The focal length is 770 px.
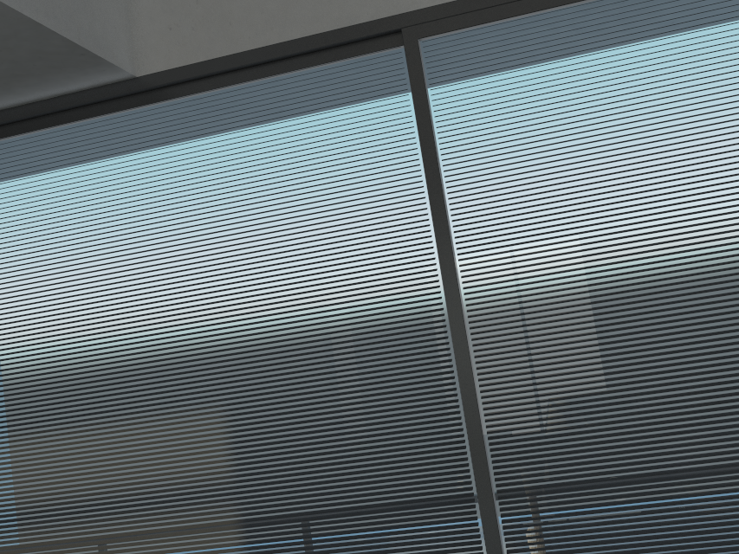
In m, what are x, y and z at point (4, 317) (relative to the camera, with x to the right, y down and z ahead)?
(-1.35, 0.15, 2.89)

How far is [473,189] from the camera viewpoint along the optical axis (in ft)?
8.07

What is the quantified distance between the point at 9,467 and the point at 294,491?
3.55 feet

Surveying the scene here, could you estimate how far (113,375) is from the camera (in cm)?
278

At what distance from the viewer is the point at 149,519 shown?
8.83 ft

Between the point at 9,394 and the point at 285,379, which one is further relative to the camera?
the point at 9,394

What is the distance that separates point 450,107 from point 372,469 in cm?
121

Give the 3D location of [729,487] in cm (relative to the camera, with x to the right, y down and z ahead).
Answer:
(107, 62, 225)

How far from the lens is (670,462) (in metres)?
2.29

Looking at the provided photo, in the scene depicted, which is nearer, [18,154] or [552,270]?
[552,270]

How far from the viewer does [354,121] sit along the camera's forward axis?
2.60m

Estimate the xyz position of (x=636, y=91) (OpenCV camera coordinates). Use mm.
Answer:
(834, -581, 2361)

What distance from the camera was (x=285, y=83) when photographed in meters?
2.67

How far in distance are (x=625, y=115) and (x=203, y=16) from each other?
4.90 feet

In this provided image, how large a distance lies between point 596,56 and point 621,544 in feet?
4.95

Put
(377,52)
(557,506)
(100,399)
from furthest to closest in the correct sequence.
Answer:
(100,399) → (377,52) → (557,506)

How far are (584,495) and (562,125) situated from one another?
3.78 ft

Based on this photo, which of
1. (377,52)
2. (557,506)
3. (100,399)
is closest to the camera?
(557,506)

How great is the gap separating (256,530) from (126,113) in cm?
154

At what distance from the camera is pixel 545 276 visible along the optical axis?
2.40 metres

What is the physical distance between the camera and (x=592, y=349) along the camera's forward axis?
2.36m

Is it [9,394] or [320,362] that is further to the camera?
[9,394]

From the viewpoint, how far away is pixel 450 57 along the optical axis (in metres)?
2.50
